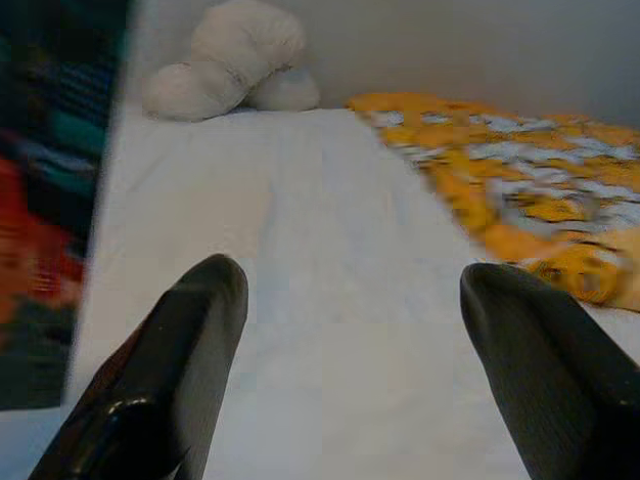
How far away does the surface at (604,232) sit from the point where this was shot?
=> Somewhere near 18.9 inches.
Find the depth of the surface at (34,271).
=> It's 7.6 inches away.
Looking at this photo, what's the depth of the surface at (122,273)?
=> I'd say 16.6 inches.
From the surface at (604,232), how far is the surface at (122,273)?
=> About 21.2 inches.
The surface at (438,248) from the surface at (34,271), distance?
=> Roughly 16.1 inches in a straight line.
